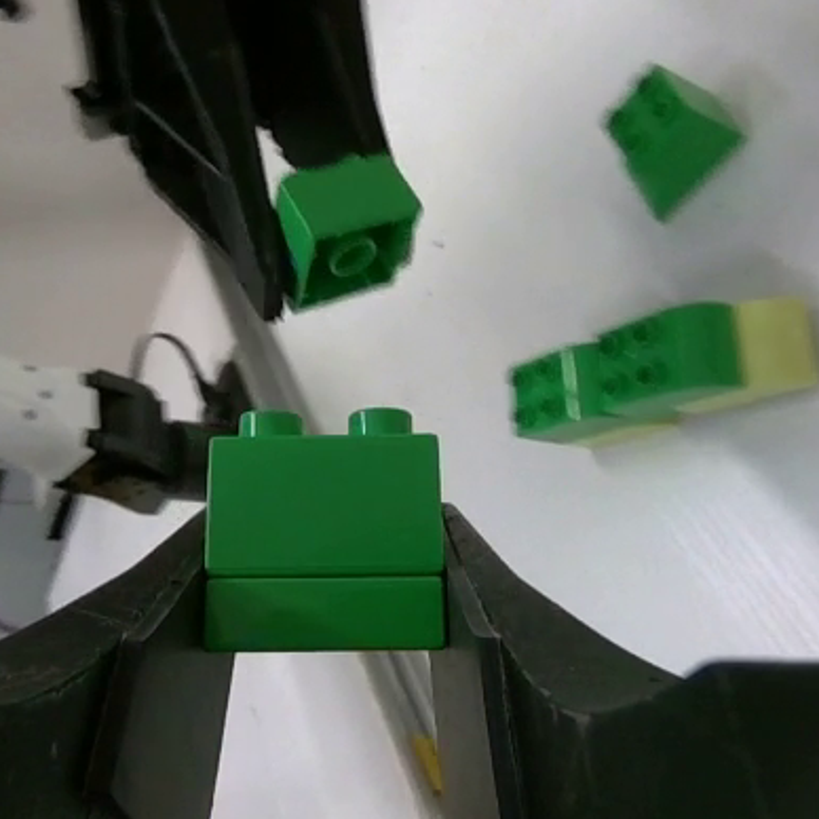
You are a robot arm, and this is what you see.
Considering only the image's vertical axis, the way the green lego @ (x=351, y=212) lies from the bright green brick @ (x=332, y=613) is up.
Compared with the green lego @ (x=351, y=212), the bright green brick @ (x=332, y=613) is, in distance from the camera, closer.
